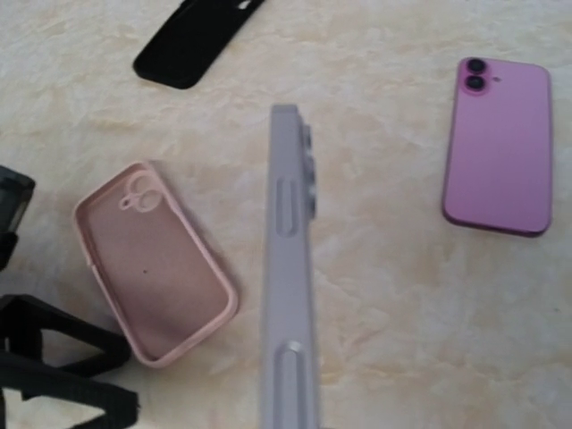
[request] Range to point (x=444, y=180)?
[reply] The estimated depth of point (x=444, y=180) from the camera is 29.8 cm.
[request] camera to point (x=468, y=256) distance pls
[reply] Point (x=468, y=256) has a depth from the camera of 27.2 cm.
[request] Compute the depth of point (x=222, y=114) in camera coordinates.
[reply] In this image, the depth of point (x=222, y=114) is roughly 36.6 cm.
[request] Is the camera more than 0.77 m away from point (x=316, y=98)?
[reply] no
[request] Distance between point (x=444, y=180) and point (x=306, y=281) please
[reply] From point (x=444, y=180) to point (x=306, y=281) it is 25.0 cm.
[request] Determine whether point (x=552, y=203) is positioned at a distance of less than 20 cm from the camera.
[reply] no
